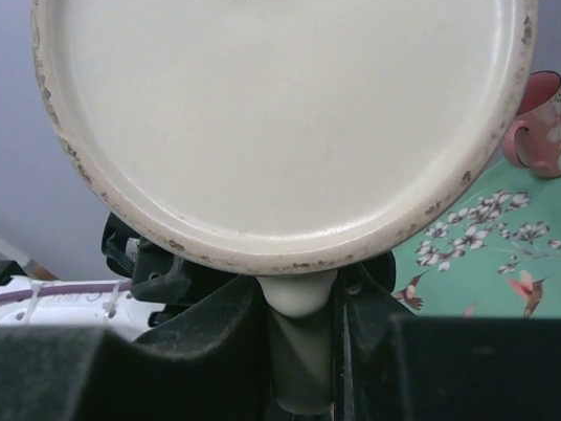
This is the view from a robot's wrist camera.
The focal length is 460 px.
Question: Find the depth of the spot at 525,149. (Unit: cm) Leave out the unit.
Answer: 53.9

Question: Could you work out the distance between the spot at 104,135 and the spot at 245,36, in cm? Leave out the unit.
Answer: 3.4

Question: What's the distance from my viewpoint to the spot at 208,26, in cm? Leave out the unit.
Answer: 8.8

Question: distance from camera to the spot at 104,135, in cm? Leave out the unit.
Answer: 9.4

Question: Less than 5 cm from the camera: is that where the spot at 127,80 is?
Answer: No.

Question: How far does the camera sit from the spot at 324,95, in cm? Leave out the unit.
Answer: 8.4

